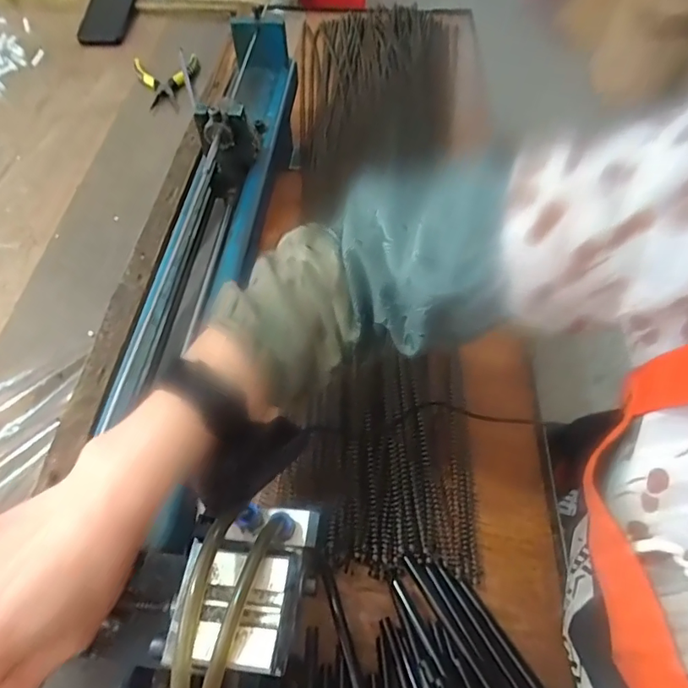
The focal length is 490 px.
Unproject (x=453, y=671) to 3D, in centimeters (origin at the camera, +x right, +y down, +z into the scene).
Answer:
(8.0, 23.9, 35.6)

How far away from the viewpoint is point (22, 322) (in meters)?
0.544

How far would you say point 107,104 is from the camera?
0.758m

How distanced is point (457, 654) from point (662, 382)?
26.0 cm

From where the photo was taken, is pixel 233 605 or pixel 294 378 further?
pixel 294 378

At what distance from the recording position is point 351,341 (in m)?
0.301

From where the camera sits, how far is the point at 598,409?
0.568 m

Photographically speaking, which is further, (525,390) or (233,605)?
(525,390)

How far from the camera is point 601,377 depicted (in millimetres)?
549

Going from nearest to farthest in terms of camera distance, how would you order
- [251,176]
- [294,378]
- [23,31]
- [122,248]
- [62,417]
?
[294,378]
[62,417]
[251,176]
[122,248]
[23,31]

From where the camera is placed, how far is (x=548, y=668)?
361 mm

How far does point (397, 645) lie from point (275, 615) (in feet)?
0.534

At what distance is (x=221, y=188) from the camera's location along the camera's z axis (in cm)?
55.8

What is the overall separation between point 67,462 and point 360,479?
0.260m

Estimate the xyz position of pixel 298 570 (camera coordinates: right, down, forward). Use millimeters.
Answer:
(-27, 133, 286)

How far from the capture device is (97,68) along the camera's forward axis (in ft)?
2.754

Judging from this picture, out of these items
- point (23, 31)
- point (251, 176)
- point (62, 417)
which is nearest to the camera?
point (62, 417)

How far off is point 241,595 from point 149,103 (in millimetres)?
769

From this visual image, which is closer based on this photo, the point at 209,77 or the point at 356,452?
the point at 356,452

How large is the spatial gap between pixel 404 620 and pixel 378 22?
96.4 cm

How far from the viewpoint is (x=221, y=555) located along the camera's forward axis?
0.852 feet

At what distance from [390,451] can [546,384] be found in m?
0.240

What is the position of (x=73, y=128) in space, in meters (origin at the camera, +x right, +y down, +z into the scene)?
(-0.412, -0.328, 0.744)
